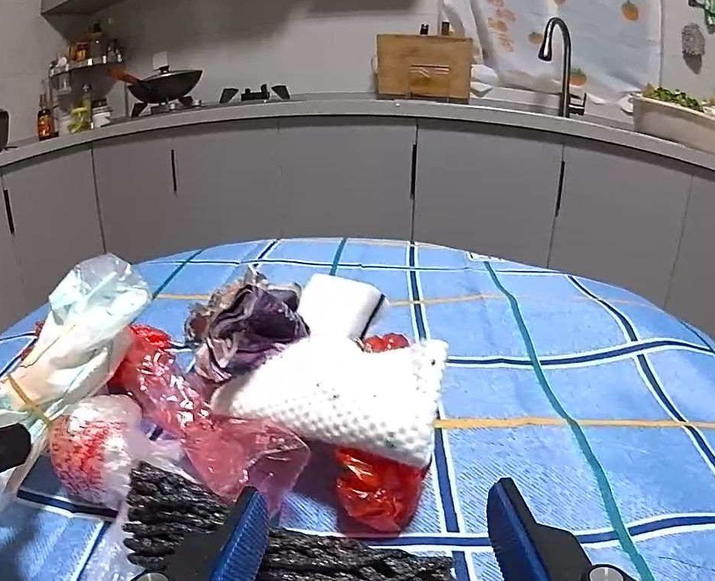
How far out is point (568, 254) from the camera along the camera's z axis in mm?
1326

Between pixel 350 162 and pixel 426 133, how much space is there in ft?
0.81

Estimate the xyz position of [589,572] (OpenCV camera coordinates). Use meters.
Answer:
(0.042, 0.049, 0.065)

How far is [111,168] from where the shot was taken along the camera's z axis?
62.92 inches

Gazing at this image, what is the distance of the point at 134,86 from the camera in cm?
159.5

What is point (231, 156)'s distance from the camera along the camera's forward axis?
1476 millimetres

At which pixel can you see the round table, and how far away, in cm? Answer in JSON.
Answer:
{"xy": [645, 393], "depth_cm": 26.0}

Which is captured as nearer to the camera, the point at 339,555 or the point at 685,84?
the point at 339,555

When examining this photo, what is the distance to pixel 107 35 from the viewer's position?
185.5 centimetres

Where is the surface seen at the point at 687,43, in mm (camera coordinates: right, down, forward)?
(1314, -1104, 1386)

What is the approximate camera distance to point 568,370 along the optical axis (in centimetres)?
29.2

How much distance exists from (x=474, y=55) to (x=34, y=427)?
1916 mm

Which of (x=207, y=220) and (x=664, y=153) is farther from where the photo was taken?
(x=207, y=220)

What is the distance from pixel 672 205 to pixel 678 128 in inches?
10.39

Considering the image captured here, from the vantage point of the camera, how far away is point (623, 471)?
19.5cm

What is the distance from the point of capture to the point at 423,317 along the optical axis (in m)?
0.36

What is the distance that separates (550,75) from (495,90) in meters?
0.23
